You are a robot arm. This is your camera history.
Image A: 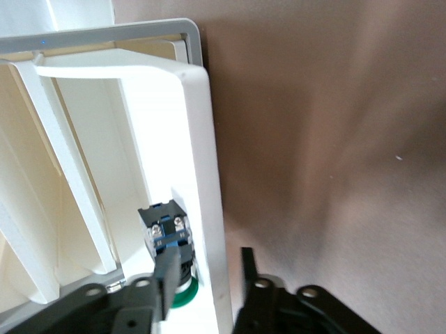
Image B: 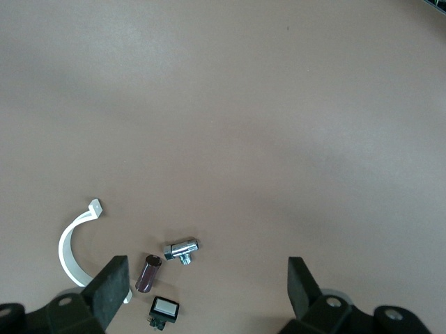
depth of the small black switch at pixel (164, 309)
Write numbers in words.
Forty-nine centimetres.
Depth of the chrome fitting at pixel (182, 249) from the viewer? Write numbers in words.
Forty-six centimetres.
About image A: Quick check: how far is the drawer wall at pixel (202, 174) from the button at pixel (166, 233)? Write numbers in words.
Eight centimetres.
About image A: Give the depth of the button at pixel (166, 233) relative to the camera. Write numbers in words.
Nineteen centimetres.
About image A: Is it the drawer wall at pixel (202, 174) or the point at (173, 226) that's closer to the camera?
The drawer wall at pixel (202, 174).
